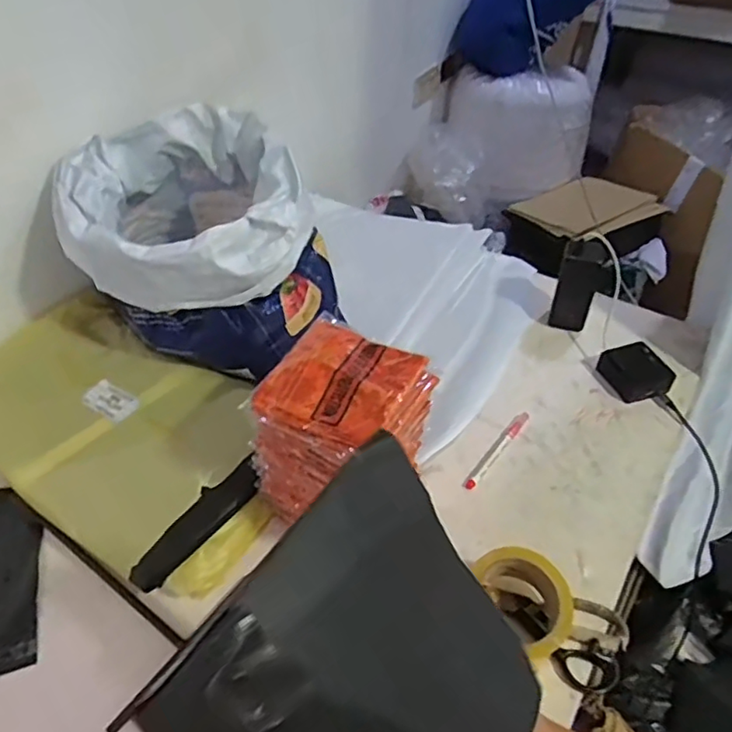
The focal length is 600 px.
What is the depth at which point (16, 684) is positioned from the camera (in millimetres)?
576

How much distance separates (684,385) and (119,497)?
0.740 m

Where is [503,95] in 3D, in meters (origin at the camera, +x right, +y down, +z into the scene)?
(0.356, -0.703, 1.551)

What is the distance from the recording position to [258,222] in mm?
667

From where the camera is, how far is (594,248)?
2.720ft

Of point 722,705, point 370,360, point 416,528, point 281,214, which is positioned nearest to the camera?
point 416,528

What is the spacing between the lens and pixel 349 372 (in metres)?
0.566

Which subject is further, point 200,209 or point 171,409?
point 200,209

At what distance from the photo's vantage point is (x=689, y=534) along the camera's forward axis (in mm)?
996

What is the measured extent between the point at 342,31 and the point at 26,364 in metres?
1.063

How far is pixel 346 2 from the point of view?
1.358m

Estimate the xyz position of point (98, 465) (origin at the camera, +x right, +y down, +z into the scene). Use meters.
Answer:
(-0.305, 0.114, 0.681)

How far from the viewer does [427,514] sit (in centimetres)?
33.2

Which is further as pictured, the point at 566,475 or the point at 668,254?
the point at 668,254

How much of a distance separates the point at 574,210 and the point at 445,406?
825 millimetres

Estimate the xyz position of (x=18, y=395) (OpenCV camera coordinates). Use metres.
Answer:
(-0.444, 0.037, 0.763)

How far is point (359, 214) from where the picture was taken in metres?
1.155

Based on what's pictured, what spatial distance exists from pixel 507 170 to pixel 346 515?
164.9 cm

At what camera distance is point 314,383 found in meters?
0.553

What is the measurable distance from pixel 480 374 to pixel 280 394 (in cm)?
39.2

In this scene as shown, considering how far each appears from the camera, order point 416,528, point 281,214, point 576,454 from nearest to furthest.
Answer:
point 416,528 → point 281,214 → point 576,454

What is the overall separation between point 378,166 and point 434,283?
1.939ft
